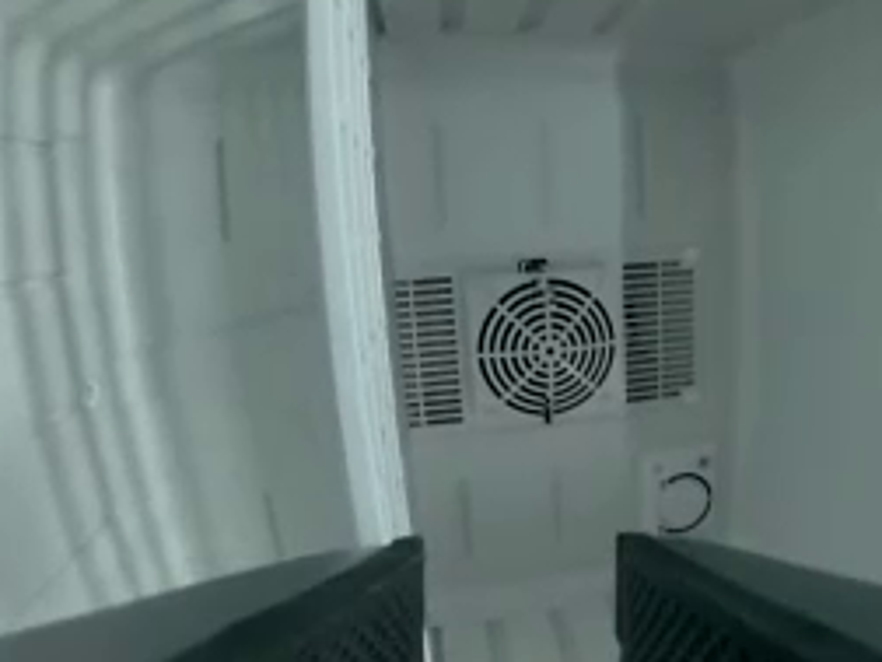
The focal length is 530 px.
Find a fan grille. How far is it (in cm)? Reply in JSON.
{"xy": [547, 334], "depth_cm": 30.9}
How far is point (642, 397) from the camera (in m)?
0.326
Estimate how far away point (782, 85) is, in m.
0.273
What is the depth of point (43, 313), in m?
0.205
